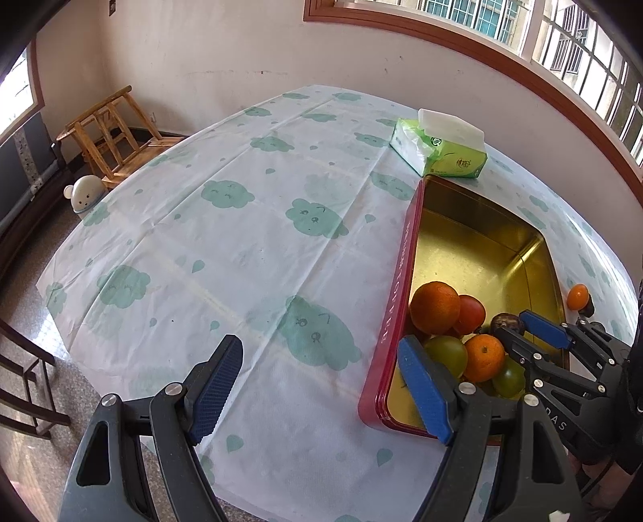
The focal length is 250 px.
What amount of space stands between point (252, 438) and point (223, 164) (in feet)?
1.000

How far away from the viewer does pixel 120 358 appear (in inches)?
5.64

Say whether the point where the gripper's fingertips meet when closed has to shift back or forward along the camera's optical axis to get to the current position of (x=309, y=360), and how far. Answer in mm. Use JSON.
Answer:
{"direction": "forward", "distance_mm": 34}

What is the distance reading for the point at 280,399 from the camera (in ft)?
0.485

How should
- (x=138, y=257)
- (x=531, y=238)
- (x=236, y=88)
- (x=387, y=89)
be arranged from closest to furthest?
(x=138, y=257) → (x=531, y=238) → (x=387, y=89) → (x=236, y=88)

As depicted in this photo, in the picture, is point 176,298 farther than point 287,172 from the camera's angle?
No

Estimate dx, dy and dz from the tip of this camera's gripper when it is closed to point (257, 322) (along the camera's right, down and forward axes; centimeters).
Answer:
(-4.6, 0.2, 4.6)

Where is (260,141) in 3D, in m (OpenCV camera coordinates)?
(-0.089, -0.196, 0.324)

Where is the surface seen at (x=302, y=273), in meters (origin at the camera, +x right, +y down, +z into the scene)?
(-0.014, 0.001, 0.204)

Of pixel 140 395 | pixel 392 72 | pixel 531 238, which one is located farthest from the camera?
pixel 392 72

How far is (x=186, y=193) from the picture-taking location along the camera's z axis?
24.9 cm

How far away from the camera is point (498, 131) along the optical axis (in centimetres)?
54.6

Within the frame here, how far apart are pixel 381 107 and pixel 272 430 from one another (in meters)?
0.606

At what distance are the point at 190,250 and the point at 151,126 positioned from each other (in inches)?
46.97

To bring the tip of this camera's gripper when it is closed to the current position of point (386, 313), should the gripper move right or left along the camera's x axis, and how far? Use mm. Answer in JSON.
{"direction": "right", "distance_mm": 51}

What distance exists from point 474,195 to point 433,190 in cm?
4.7

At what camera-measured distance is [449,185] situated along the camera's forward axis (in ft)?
0.740

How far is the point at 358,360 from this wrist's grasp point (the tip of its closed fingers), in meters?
0.054

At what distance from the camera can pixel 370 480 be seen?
0.119 meters

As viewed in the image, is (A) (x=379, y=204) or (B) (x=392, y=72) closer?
(A) (x=379, y=204)

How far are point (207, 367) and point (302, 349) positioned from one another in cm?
9.3

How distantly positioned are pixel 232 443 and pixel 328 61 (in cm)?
101.8

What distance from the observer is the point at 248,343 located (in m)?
0.167

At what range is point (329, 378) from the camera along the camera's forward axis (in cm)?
15.9

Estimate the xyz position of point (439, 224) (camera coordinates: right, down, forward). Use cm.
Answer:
(13.5, -5.5, 25.3)

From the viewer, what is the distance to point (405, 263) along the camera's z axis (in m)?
0.168

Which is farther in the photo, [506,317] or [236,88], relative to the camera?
[236,88]
